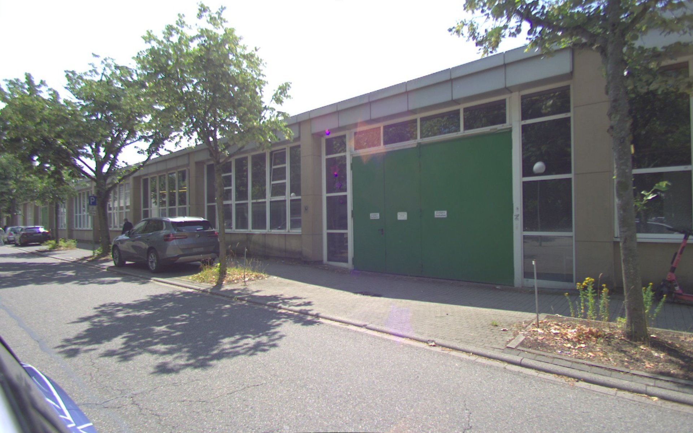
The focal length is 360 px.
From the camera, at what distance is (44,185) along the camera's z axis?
20.5 meters

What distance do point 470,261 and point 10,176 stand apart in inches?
1665

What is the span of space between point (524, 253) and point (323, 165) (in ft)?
21.2

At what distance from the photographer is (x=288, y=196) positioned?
12.9 metres

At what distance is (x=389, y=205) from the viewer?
10096 millimetres

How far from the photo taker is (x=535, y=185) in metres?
7.67

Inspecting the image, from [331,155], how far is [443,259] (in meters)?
4.78

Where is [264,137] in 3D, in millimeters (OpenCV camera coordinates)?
(-1660, -1625, 7758)

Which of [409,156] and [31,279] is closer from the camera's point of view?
[409,156]

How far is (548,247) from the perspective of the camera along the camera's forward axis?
26.6 feet

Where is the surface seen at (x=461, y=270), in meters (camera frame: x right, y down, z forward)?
(2.90, 1.29, 8.72)

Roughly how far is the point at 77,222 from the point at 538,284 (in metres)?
36.8

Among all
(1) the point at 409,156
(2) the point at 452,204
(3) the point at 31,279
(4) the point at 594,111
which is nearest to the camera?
(4) the point at 594,111

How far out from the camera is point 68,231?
3150 centimetres

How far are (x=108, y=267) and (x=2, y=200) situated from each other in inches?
1144

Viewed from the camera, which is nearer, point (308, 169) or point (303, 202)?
point (308, 169)

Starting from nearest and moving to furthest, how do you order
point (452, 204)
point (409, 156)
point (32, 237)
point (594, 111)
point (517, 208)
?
point (594, 111) < point (517, 208) < point (452, 204) < point (409, 156) < point (32, 237)

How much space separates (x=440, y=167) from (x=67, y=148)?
1517cm

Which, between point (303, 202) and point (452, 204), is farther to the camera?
point (303, 202)

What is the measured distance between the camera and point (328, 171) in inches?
482

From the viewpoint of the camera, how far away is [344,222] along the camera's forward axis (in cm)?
1231

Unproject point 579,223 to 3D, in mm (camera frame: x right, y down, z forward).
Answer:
(4503, 153, 6793)

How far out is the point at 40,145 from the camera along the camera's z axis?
15905mm
